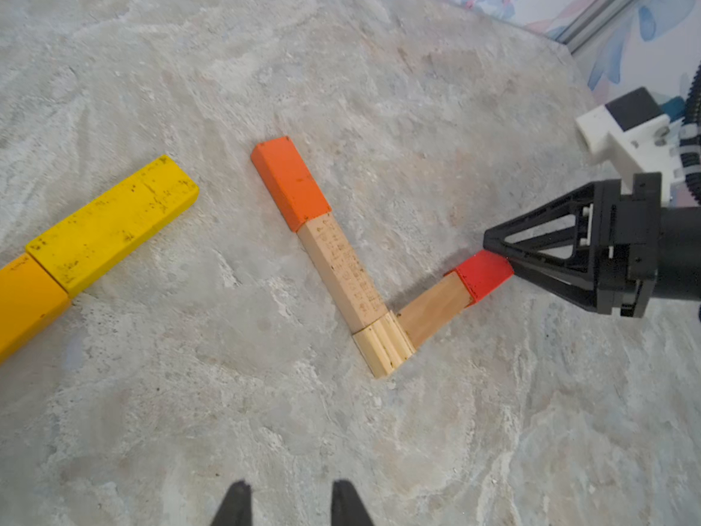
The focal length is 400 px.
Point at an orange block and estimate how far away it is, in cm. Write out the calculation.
Pixel: (287, 177)
Edge pixels: (266, 142), (311, 219)
Apparent size = √((311 − 266)² + (219 − 142)²) = 89 px
Physical size ≈ 5.9 cm
Distance from the camera = focal length × physical size / apparent size = 400 × 5.9 / 89 = 26.5 cm
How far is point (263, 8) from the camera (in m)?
0.351
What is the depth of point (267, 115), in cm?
30.6
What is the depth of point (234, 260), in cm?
24.9
